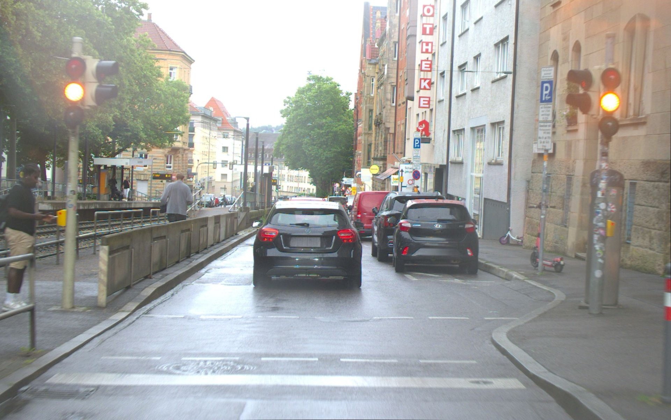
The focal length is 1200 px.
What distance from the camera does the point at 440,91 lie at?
6125 cm

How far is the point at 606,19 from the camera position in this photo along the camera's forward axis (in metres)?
26.8

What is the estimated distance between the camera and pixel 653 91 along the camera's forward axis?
23278 millimetres

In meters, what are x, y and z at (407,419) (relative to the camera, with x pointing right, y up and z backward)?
(0.46, -1.33, -7.50)

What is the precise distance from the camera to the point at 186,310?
14419mm

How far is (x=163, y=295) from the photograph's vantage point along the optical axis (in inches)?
636

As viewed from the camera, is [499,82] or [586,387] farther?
[499,82]

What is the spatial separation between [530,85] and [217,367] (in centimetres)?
2841

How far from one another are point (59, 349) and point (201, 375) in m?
1.67

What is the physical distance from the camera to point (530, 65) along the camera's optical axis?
36554 mm

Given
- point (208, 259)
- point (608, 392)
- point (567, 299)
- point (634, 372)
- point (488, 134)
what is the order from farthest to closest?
point (488, 134)
point (208, 259)
point (567, 299)
point (634, 372)
point (608, 392)

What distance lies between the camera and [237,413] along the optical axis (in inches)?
301

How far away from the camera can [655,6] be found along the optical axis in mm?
22879

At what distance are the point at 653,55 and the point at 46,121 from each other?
5593cm

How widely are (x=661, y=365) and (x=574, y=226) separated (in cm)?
1984

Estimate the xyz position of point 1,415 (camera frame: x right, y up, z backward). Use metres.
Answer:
(-2.03, -1.28, -7.33)

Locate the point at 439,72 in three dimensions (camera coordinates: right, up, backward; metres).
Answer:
(5.58, 6.92, -62.89)

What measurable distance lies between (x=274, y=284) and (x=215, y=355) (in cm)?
865

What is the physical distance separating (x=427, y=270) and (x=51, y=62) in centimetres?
3692

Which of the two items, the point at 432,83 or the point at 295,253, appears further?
the point at 432,83

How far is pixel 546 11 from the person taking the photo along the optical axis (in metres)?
36.4

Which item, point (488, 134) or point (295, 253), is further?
point (488, 134)

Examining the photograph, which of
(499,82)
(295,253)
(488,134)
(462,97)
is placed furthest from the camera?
(462,97)
